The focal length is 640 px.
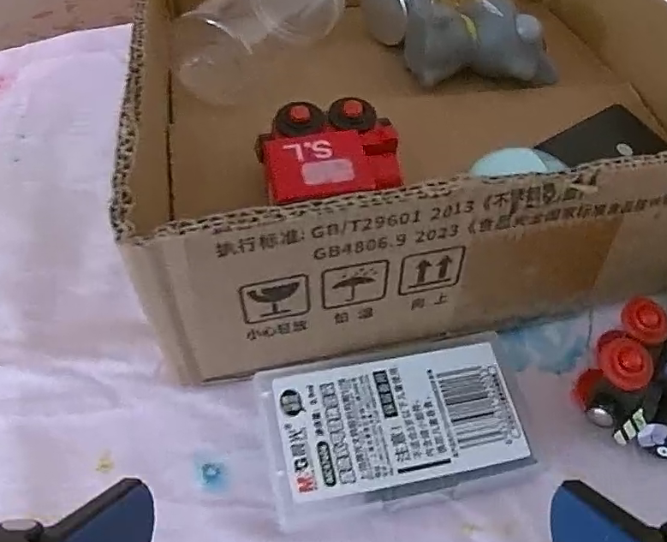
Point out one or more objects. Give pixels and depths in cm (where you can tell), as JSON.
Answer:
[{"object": "clear cup", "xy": [258, 22]}, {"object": "grey figurine", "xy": [472, 39], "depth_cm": 28.8}, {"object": "cardboard box", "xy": [446, 266], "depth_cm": 19.2}, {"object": "red toy", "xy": [330, 163], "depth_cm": 22.5}, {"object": "barcode label", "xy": [399, 429], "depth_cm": 19.5}]

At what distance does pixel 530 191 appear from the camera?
0.574 feet

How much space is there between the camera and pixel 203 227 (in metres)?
0.159

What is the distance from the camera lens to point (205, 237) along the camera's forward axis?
0.159 metres

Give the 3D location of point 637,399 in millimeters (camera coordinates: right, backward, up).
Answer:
(98, -185, -40)

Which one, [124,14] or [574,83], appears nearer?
[574,83]

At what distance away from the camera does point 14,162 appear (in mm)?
292

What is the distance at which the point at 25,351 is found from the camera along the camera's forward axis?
0.220 metres

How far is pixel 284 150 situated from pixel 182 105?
9.7 centimetres

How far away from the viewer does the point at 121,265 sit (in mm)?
249

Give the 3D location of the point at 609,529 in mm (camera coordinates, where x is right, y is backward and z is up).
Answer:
(50, -100, -45)

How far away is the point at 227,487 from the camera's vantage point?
19.2cm

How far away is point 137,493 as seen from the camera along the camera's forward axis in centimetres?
12.2

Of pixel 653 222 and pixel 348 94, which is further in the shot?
pixel 348 94

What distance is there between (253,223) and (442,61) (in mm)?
173

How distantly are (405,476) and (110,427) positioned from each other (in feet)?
0.329

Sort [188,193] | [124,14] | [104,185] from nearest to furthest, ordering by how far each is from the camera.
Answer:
[188,193], [104,185], [124,14]

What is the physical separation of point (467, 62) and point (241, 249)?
18.5 centimetres
